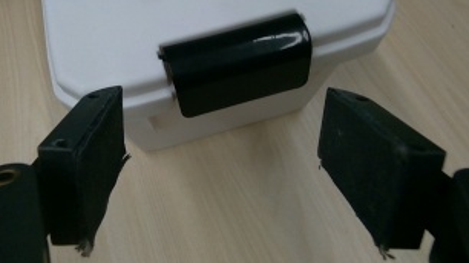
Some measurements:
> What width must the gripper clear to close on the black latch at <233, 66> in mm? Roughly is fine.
37 mm.
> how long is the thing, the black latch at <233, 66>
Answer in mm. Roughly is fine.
66 mm.
